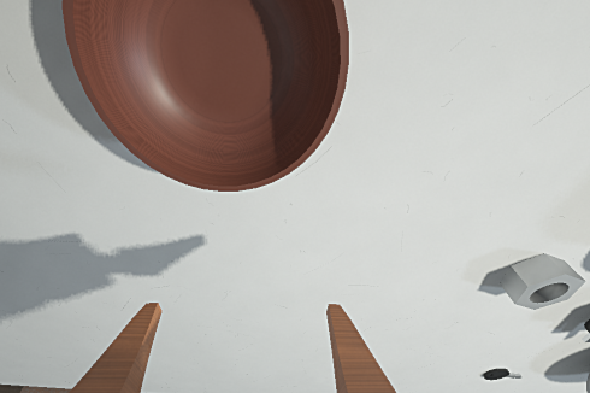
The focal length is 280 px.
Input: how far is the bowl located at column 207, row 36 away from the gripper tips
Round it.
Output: About 0.11 metres.
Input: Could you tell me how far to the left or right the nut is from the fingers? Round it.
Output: 0.20 metres right.
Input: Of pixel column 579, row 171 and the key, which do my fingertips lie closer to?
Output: Pixel column 579, row 171.
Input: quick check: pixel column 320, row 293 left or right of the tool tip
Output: Right.
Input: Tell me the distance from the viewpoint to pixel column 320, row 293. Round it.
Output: About 0.24 metres.
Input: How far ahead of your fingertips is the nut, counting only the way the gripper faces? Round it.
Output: About 0.06 metres.
